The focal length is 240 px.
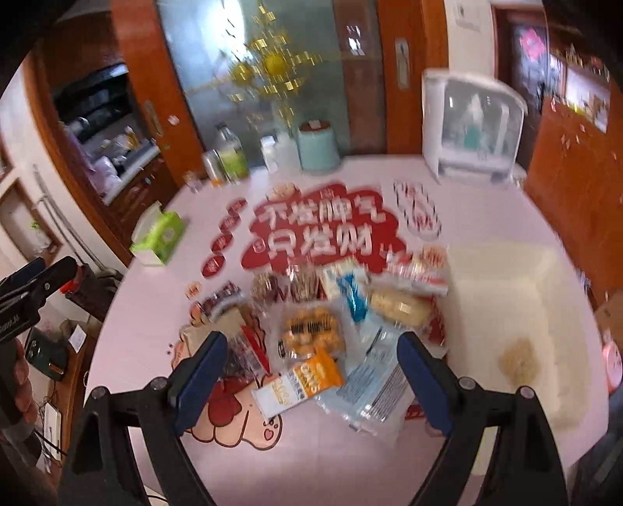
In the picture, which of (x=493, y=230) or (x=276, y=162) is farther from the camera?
(x=276, y=162)

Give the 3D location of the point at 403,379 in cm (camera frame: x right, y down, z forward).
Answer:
(10.9, 13.3, 24.7)

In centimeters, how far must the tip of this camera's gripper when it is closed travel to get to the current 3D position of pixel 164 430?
9.3

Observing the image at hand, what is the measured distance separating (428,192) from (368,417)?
504mm

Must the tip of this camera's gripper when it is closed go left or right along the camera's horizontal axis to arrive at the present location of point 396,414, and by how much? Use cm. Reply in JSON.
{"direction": "right", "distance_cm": 9.6}

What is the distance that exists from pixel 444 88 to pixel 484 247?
13.99 inches

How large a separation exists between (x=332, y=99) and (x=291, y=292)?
564 millimetres

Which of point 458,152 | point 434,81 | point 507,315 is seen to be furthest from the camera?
point 458,152

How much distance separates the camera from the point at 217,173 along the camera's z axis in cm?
64.1

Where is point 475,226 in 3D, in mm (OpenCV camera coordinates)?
(351, -89, 420)

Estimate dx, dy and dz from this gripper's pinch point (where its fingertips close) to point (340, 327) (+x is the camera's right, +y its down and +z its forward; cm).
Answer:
(3.7, 4.2, 17.8)

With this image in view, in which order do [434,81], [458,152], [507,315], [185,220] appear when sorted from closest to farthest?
[507,315]
[434,81]
[458,152]
[185,220]

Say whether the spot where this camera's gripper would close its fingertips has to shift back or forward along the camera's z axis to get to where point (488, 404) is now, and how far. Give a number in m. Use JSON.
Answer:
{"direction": "back", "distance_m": 0.074}

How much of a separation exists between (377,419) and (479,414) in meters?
0.215

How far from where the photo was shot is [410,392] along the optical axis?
234 millimetres

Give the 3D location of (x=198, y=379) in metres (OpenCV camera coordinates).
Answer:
(-0.046, 0.045, 0.081)

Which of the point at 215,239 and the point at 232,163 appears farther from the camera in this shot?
the point at 232,163

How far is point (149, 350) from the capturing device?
354 mm

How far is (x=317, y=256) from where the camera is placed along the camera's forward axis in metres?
0.434

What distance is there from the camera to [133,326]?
0.392 m

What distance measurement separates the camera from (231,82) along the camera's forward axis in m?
0.505

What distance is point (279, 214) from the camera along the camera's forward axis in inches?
20.89

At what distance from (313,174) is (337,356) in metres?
0.501

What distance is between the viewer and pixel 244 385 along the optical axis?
30.3cm

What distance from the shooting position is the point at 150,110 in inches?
20.86

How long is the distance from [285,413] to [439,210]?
0.492 metres

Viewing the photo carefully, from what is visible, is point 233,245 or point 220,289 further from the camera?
point 233,245
